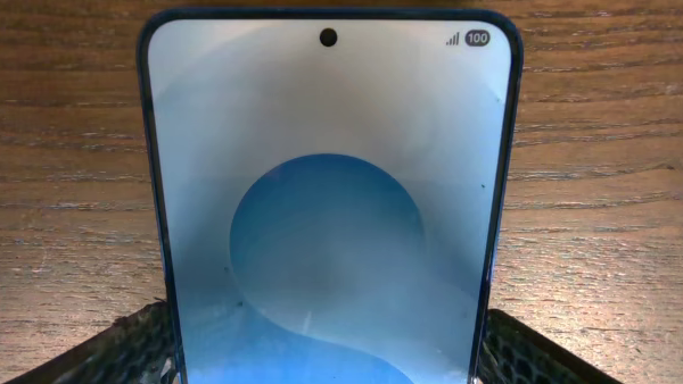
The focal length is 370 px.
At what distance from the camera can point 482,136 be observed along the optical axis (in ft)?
0.254

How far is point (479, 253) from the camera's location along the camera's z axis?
85 mm

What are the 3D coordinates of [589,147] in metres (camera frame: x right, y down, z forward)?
(0.060, -0.011, 0.091)

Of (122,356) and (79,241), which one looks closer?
(122,356)

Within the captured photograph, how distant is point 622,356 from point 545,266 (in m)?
0.040

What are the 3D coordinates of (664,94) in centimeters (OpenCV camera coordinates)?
(7.6, -2.3, 8.8)

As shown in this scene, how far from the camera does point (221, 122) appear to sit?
0.076 metres

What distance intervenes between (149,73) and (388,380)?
9.0 centimetres

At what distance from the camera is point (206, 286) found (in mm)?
86

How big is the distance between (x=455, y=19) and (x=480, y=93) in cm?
1.5

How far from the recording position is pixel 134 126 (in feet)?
0.283

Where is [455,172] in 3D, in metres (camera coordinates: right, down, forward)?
(0.024, -0.004, 0.079)

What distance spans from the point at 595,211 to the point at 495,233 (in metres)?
0.032

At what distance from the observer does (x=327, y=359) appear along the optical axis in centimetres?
9.2

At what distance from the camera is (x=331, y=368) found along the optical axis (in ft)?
0.304

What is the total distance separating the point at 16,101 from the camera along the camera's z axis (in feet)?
0.276

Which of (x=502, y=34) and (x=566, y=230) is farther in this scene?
(x=566, y=230)

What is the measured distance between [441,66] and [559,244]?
2.31 inches

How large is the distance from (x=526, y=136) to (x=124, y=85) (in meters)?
0.095

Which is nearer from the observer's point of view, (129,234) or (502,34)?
(502,34)

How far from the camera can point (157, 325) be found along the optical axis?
8.3 centimetres
